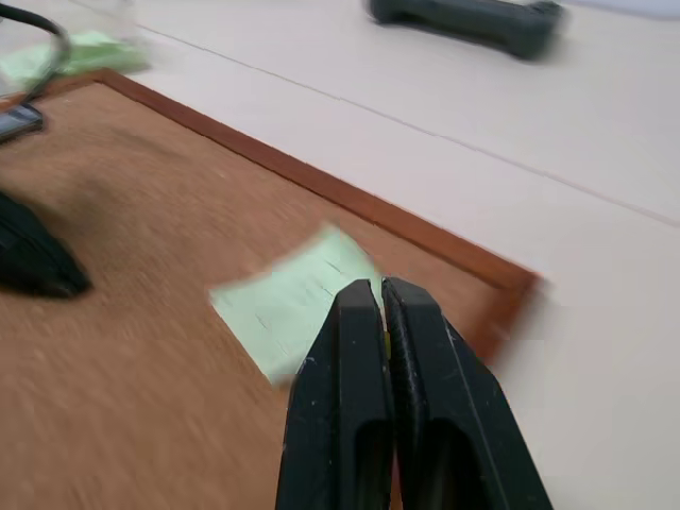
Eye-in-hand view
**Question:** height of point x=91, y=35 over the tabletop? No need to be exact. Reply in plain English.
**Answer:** Its height is 1 in.

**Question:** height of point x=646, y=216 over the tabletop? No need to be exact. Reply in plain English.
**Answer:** It's 0 in up.

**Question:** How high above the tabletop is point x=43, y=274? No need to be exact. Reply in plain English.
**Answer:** Its height is 1 in.

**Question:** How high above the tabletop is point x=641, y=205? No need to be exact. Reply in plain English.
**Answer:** It's 0 in up.

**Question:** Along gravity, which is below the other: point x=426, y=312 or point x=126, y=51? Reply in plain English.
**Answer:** Point x=126, y=51 is lower.

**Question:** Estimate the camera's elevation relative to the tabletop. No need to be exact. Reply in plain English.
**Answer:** It's 6 in up.

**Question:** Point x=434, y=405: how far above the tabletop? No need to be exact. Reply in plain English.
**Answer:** It's 4 in up.

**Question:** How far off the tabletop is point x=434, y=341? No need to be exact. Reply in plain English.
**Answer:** Its height is 4 in.

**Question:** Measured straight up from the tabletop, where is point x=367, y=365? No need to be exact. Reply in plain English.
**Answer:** Its height is 4 in.

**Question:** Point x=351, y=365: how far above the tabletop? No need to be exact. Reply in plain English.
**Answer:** Its height is 4 in.

